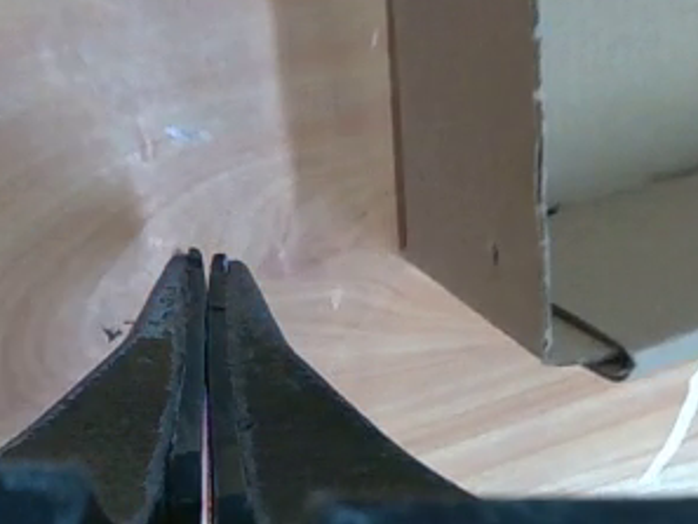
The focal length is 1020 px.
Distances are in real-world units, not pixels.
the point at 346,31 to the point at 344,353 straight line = 59 millimetres
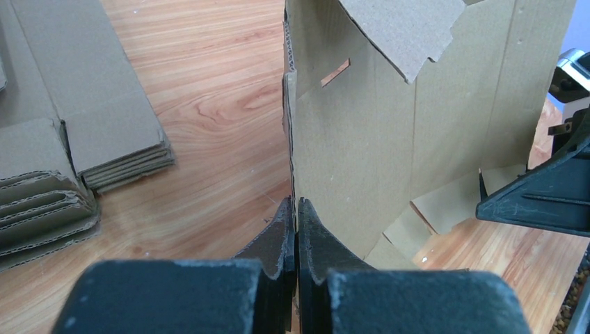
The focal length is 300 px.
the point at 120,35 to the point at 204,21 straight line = 87 millimetres
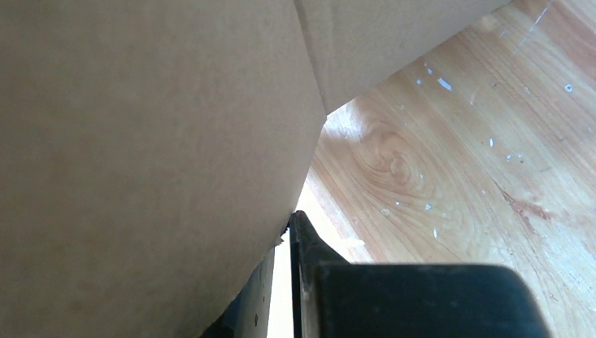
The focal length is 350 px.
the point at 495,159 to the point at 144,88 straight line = 177 millimetres
